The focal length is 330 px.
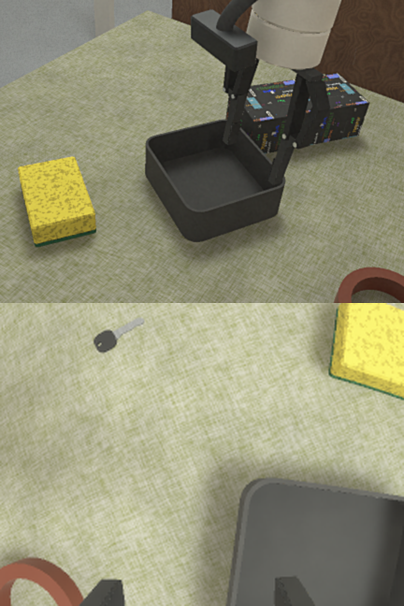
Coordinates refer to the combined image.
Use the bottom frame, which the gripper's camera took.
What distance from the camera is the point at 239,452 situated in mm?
269

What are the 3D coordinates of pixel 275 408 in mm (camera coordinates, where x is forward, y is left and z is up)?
(270, -60, 39)

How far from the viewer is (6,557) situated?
0.28 metres

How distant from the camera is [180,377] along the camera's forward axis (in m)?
0.28

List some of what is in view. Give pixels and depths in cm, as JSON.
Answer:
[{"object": "sponge", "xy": [394, 353], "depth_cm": 23.2}, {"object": "bin", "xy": [334, 560], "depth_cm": 25.4}, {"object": "key", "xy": [112, 337], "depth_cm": 28.0}]

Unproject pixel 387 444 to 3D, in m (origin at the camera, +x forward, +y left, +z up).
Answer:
(0.261, -0.163, 0.014)

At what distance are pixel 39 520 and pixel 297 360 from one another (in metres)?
0.27

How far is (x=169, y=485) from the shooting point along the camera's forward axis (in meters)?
0.27

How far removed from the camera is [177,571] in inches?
10.43

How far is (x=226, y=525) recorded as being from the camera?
0.27 meters

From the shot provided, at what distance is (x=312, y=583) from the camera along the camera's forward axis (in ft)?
0.83

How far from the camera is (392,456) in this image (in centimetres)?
26.0
